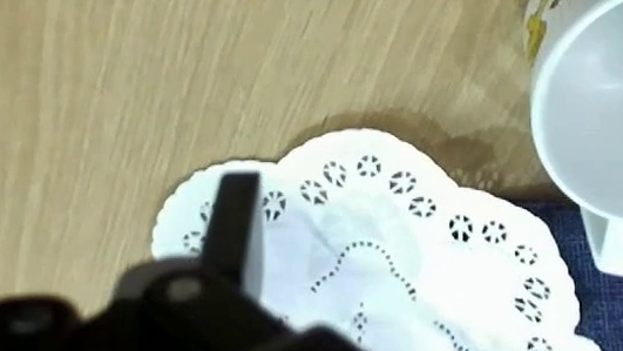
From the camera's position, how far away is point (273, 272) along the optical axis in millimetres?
428

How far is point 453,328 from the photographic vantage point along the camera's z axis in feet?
1.404

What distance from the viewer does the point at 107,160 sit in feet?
1.340

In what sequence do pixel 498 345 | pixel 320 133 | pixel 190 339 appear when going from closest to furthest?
pixel 190 339 < pixel 320 133 < pixel 498 345

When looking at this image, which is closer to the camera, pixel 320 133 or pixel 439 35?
pixel 439 35

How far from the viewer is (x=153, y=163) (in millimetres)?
408

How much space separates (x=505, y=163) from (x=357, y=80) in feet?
0.264

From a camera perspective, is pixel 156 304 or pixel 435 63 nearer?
pixel 156 304

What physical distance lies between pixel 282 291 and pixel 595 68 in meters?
0.183

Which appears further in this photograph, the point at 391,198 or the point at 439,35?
the point at 391,198

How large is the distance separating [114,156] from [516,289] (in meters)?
0.199

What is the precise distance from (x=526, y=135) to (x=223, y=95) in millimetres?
139

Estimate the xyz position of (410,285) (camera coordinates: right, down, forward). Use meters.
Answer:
(0.048, 0.053, 0.425)

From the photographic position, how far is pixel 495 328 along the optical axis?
0.421 metres

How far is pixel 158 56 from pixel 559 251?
209 millimetres

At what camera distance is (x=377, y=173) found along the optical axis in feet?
1.301

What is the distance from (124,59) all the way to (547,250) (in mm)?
206

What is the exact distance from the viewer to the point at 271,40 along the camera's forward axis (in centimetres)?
37.4

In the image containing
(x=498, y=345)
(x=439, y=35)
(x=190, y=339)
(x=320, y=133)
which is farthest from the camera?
(x=498, y=345)

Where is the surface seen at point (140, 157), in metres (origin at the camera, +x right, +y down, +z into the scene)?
(-0.080, -0.009, 0.407)

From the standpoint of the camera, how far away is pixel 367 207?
0.407 meters

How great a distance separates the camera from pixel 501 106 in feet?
1.259

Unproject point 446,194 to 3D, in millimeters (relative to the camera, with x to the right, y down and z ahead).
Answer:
(61, 8, 391)
